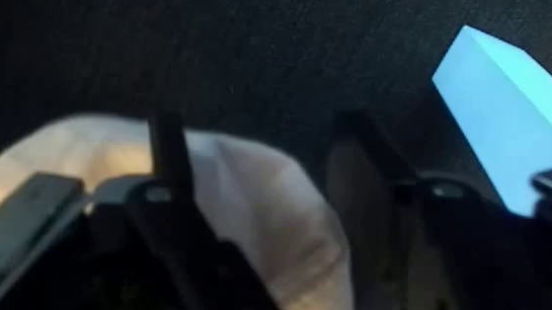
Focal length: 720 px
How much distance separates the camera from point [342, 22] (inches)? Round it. 34 in
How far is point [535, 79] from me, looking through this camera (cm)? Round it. 73 cm
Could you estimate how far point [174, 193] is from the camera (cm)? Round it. 12 cm
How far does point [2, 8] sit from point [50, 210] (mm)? 831 mm
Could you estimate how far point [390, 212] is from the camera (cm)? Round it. 13 cm
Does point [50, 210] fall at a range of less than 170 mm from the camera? yes
